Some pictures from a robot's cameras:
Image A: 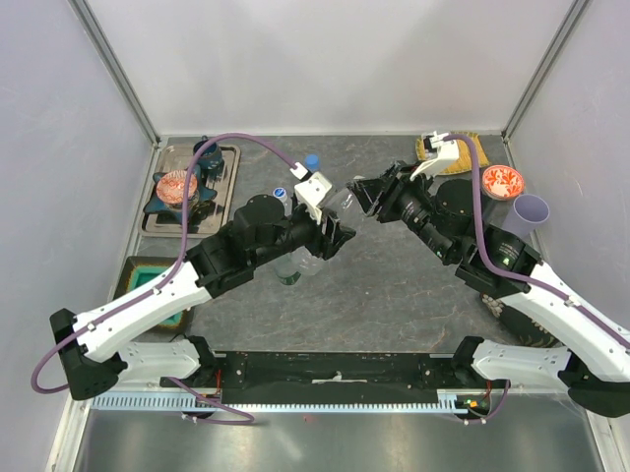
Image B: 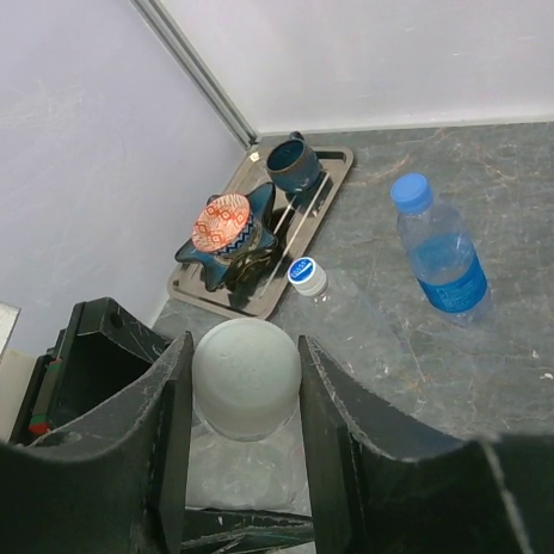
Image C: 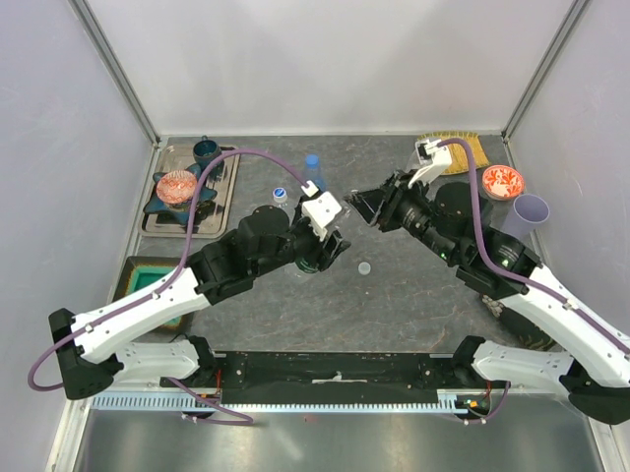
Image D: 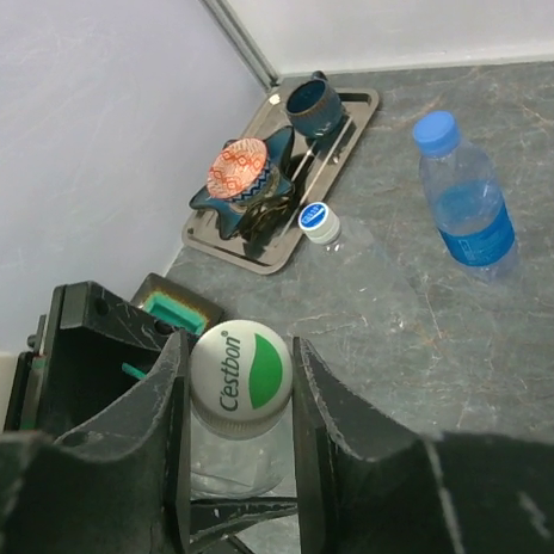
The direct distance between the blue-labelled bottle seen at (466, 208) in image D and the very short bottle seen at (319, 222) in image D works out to 13.2 cm.
